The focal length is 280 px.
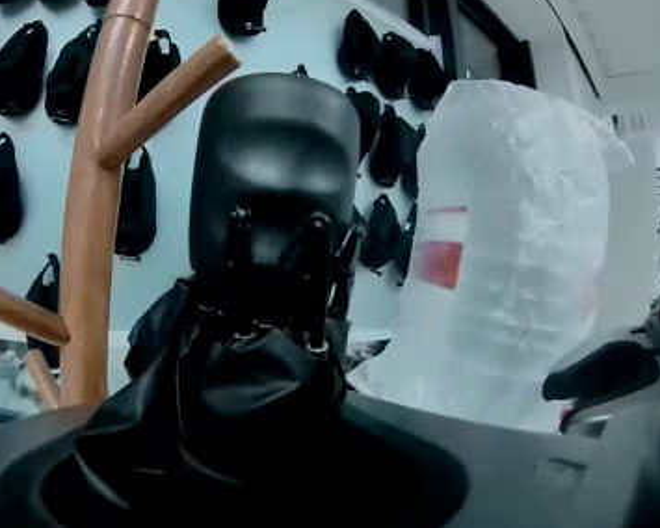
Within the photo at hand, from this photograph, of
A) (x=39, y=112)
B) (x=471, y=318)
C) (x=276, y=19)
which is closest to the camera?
(x=471, y=318)

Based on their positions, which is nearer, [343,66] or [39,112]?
[39,112]

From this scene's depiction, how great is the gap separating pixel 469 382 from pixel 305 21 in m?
1.007

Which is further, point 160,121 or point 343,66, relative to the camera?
point 343,66

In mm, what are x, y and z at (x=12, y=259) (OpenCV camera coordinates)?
(-730, -5, 384)

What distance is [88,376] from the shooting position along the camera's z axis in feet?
0.398

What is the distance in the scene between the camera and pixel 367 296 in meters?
0.996

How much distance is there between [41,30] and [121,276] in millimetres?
678

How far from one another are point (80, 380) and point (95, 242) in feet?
0.292

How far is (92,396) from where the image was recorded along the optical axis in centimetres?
12.3

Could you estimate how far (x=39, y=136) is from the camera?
38.5 centimetres

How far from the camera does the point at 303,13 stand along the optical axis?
72.5 cm

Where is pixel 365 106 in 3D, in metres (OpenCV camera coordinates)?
(0.121, -0.445, 0.770)

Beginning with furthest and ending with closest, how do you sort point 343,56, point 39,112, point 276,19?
point 343,56 → point 276,19 → point 39,112

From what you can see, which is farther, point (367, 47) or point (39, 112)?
point (367, 47)

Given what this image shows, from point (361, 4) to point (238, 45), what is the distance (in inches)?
21.92

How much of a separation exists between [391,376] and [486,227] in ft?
0.813

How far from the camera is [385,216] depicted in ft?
3.059

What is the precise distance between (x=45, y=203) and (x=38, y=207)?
2.2cm

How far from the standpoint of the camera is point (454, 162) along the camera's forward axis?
1.163 feet

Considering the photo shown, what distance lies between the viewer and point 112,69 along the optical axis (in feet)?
0.347

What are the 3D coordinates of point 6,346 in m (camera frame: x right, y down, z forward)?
(-0.943, 0.278, 0.464)

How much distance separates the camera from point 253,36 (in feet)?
2.130
